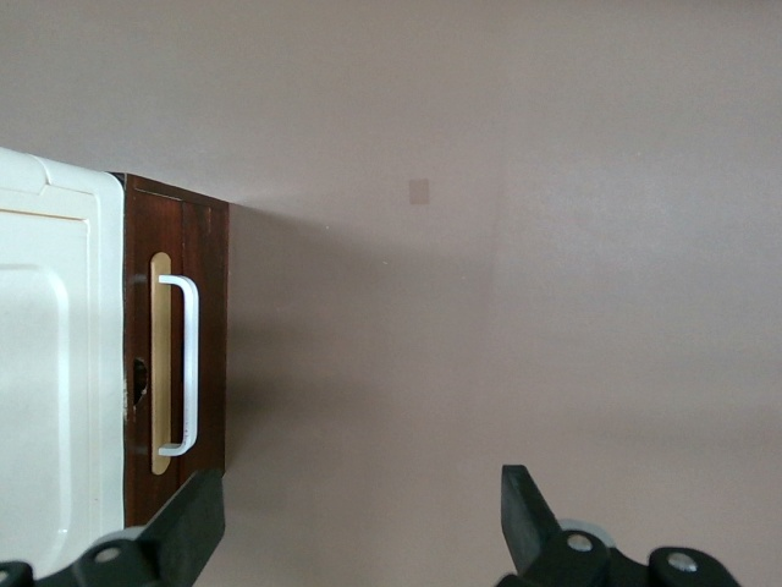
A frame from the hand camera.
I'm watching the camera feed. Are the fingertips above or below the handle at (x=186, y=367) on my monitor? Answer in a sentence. In the image, the fingertips are below the handle at (x=186, y=367).
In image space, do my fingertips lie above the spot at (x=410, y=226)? No.
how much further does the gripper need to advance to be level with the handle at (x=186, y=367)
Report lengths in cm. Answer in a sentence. The approach depth from the fingertips to the handle at (x=186, y=367) is about 27.2 cm.
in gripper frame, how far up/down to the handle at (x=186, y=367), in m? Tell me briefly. It's 0.056 m down in the gripper's frame.
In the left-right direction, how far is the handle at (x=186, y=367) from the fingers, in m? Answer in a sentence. To be in line with the handle at (x=186, y=367), the fingertips should slide 0.180 m to the left.
